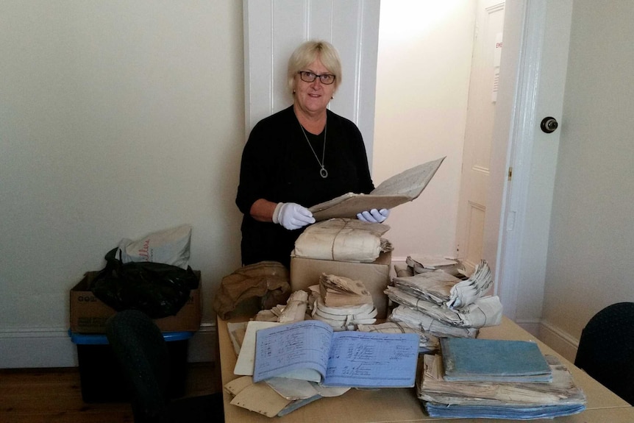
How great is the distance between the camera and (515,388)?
1.03 meters

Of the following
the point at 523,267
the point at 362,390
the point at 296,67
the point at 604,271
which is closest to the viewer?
the point at 362,390

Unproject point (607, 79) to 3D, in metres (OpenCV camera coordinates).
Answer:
(1.28, -0.58, 2.22)

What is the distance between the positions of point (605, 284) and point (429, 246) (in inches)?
70.2

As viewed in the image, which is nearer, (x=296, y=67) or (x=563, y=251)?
(x=296, y=67)

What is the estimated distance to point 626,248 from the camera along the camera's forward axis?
2109mm

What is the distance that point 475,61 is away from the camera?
3.55 m

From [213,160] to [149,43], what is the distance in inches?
23.4

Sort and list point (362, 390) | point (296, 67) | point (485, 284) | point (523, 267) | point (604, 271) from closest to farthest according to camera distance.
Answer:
point (362, 390) < point (485, 284) < point (296, 67) < point (604, 271) < point (523, 267)

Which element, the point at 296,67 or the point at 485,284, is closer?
the point at 485,284

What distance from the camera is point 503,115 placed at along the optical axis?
102 inches

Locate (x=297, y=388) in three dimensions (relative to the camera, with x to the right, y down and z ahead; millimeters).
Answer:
(-41, 368, 1052)

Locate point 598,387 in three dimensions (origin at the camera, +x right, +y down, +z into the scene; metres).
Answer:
(0.66, 0.41, 1.17)

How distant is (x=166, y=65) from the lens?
7.59 ft

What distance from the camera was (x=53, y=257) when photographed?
243 centimetres

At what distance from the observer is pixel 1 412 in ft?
7.14

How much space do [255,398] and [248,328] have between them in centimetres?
20

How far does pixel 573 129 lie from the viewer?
8.02ft

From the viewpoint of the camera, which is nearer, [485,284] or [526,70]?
[485,284]

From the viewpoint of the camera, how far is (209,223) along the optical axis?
2.49 meters

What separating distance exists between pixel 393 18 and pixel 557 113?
4.99ft

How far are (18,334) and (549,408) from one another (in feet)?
7.97

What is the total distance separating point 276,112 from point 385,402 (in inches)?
51.6
